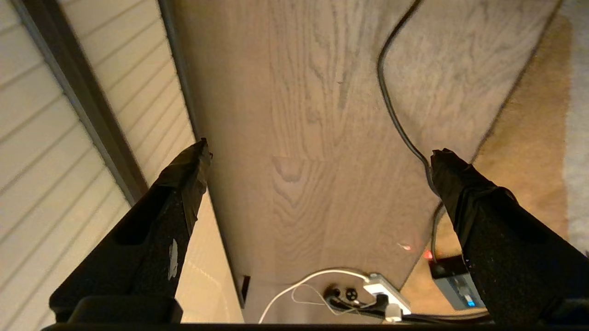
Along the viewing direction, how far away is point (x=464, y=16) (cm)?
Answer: 37.2
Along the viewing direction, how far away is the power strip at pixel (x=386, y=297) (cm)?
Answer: 84.8
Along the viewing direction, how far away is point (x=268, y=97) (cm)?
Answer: 48.4
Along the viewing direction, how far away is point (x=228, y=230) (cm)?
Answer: 76.6
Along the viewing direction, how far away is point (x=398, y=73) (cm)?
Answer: 43.2
